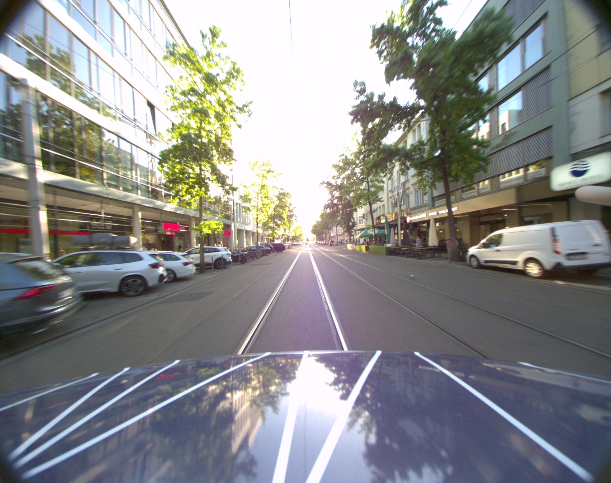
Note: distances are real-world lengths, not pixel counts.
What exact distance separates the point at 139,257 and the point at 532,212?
771 inches

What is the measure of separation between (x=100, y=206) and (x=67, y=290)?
915cm

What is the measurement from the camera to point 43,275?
417cm

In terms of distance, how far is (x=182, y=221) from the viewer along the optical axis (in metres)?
20.1

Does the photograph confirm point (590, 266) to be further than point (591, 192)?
No

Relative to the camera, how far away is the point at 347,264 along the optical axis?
46.6ft

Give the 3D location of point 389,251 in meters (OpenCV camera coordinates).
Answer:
(7.93, 0.68, 20.53)

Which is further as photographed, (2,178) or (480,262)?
(480,262)

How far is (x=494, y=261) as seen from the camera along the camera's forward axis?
8797 mm

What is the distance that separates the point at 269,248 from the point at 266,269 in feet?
52.4

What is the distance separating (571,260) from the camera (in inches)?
255

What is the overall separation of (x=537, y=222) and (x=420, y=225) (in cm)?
1067

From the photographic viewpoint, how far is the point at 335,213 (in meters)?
45.5

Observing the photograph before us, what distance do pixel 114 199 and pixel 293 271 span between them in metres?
9.96

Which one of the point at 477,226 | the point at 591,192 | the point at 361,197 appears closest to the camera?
the point at 591,192

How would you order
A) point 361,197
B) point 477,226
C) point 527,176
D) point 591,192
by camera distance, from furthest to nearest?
point 361,197
point 477,226
point 527,176
point 591,192

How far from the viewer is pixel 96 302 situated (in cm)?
720

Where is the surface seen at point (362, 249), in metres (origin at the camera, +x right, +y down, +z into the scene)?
(7.61, 0.72, 29.17)

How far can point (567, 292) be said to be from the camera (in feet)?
19.6

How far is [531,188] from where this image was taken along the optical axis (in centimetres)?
989

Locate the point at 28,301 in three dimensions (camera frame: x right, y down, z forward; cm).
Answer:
(-463, 96, 357)

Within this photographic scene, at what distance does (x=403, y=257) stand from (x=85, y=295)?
18.9m

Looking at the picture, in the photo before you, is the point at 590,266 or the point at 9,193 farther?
the point at 9,193
